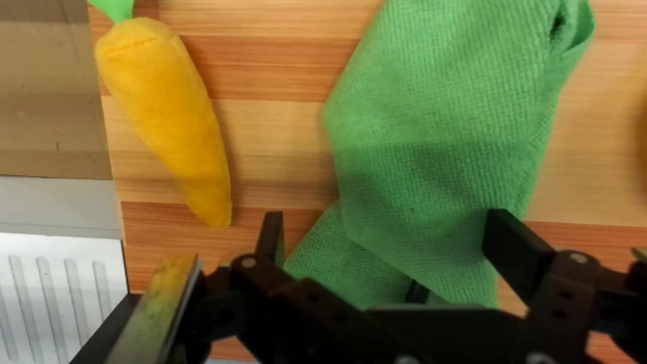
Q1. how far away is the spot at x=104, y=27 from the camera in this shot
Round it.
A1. 0.20 meters

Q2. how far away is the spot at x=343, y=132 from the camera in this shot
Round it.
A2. 0.18 meters

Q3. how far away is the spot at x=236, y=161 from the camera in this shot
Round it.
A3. 0.20 meters

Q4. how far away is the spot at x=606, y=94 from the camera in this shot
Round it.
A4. 0.18 meters

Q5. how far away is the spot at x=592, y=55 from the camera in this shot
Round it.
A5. 0.18 meters

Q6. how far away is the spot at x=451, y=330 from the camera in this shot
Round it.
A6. 0.09 meters

